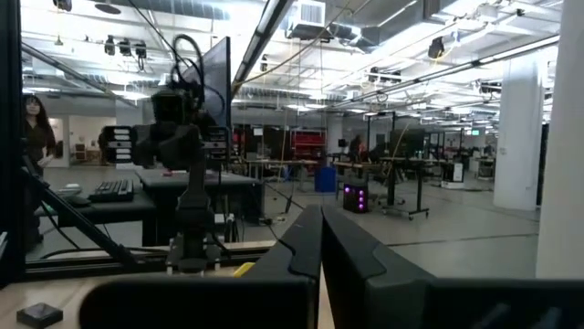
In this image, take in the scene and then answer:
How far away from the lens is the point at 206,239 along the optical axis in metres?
0.748

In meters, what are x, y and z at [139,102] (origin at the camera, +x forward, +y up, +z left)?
(5.065, 1.101, 2.645)

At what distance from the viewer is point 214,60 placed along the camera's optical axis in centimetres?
125.2

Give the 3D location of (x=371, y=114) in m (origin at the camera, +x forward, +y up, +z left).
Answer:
(5.494, 0.968, -1.454)

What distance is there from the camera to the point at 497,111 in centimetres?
545.7

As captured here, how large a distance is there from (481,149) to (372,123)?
210.0 centimetres

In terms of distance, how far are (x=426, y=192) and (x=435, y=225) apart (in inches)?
63.02

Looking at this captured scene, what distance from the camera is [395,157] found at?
493.6 centimetres

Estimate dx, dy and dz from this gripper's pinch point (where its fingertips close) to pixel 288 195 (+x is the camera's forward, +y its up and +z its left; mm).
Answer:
(5147, -476, 90)

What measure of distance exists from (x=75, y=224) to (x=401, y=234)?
3.753m

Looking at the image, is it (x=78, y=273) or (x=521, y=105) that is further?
(x=521, y=105)

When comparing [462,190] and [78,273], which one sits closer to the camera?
[78,273]

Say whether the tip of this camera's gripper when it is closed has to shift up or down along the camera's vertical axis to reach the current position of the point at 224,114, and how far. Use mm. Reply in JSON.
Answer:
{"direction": "up", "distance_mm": 216}

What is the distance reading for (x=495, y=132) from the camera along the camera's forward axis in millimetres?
5518

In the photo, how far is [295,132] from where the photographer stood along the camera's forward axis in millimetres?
5365

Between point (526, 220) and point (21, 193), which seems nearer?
point (21, 193)

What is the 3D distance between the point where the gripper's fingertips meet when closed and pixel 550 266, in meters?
0.189

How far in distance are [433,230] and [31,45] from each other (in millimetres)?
6513

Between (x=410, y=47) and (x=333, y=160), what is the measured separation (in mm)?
2256

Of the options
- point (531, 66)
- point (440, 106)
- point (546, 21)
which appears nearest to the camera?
point (546, 21)

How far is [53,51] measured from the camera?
462.8cm

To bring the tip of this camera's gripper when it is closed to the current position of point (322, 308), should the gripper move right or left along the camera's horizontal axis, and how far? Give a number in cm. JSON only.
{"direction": "right", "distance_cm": 4.4}

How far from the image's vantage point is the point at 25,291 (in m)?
0.578

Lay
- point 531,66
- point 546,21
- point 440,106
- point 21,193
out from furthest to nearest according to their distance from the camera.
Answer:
point 440,106 > point 531,66 > point 546,21 > point 21,193

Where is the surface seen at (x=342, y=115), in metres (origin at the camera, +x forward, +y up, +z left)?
(5.546, 0.959, -0.921)

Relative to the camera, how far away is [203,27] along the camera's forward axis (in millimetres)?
4117

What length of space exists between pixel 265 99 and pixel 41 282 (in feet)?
15.936
